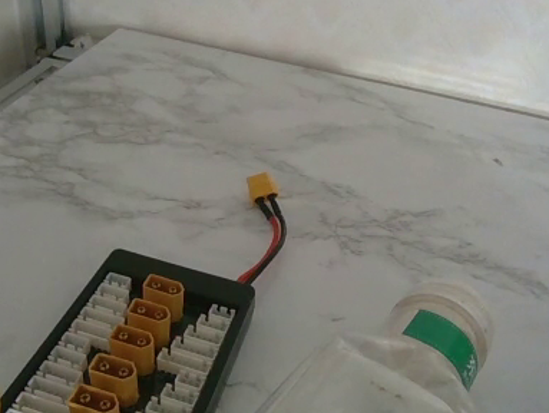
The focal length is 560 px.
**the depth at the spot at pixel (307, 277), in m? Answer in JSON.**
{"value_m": 0.279}

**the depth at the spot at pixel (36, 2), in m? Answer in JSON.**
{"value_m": 0.492}

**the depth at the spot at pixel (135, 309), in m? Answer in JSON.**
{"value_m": 0.218}

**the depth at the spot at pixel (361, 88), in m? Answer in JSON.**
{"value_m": 0.468}

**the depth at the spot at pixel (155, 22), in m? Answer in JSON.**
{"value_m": 0.505}

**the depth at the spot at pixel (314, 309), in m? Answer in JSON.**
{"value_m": 0.263}

